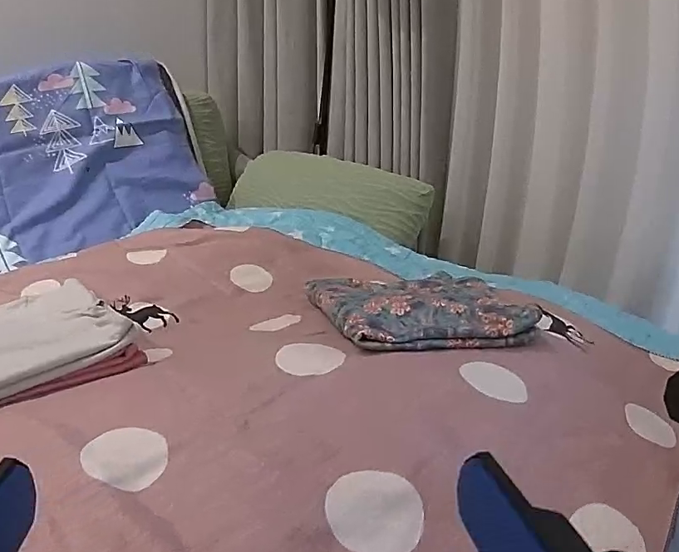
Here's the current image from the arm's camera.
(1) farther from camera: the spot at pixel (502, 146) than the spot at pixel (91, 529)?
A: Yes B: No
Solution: A: Yes
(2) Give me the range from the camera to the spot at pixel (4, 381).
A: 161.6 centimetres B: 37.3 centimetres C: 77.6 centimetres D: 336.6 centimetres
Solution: B: 37.3 centimetres
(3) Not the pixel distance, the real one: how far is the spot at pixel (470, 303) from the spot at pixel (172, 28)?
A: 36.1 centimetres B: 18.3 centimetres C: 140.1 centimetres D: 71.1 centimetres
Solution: C: 140.1 centimetres
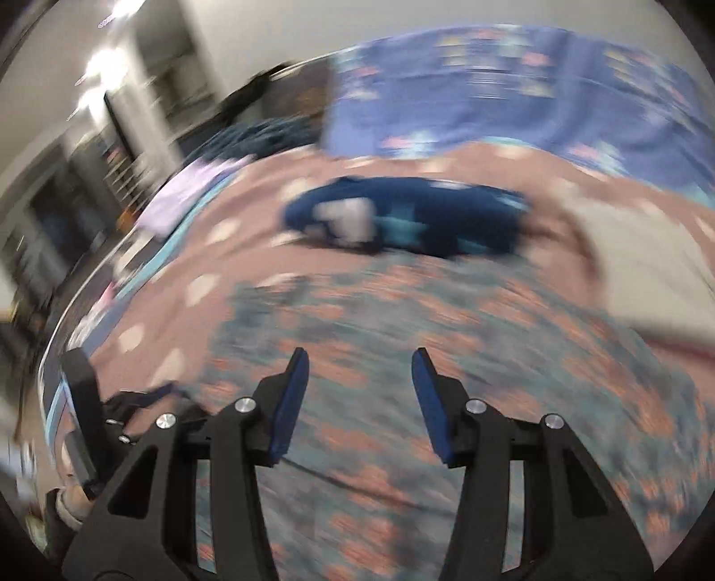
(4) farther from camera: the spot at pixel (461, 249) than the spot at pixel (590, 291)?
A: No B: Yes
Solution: B: Yes
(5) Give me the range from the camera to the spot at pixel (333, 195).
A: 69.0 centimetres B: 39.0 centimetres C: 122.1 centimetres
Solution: B: 39.0 centimetres
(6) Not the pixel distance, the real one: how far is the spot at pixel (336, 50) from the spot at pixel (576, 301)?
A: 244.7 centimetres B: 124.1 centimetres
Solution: B: 124.1 centimetres
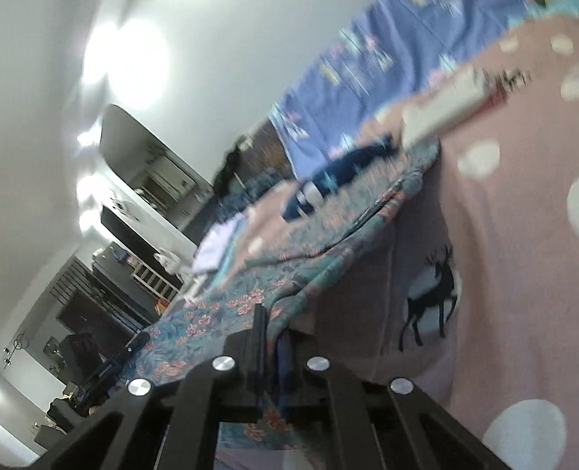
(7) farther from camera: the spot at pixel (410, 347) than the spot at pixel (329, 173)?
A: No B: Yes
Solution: A: No
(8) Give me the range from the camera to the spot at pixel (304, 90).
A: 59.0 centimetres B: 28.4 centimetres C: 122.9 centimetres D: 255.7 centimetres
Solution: C: 122.9 centimetres
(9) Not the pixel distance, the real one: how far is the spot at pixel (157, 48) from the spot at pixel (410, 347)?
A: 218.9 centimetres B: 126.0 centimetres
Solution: A: 218.9 centimetres
